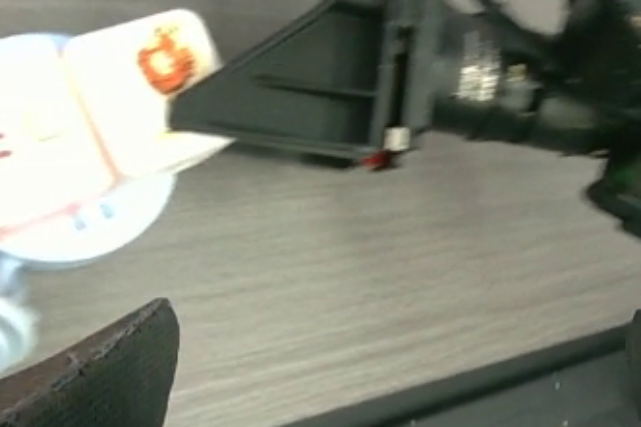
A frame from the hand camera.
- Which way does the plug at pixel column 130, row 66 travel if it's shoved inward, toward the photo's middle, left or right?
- Right.
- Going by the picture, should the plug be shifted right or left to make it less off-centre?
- Right.
